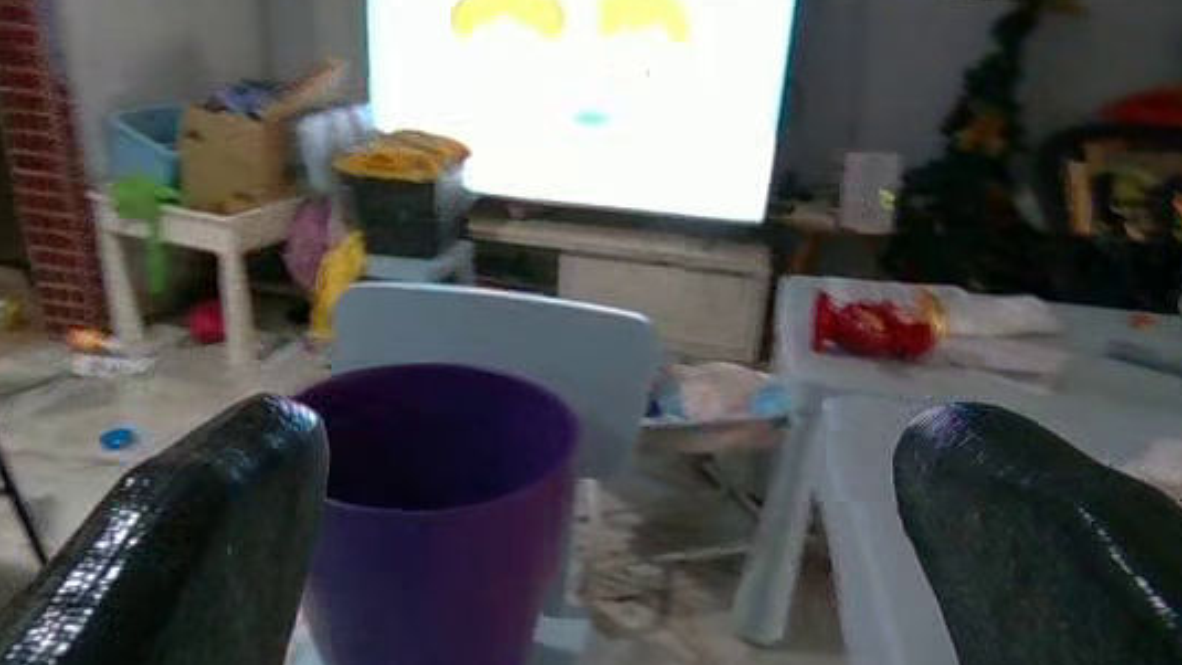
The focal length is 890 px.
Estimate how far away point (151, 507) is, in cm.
7.0
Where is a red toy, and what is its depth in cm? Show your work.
Pixel: (869, 328)
Edges: (813, 322), (936, 335)
Apparent size = √((936 − 813)² + (335 − 322)²) = 124 px
True size ≈ 16.9 cm
Distance from the camera = focal length × true size / apparent size = 890 × 16.9 / 124 = 121.3 cm
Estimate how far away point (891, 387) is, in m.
1.198
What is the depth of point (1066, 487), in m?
0.075
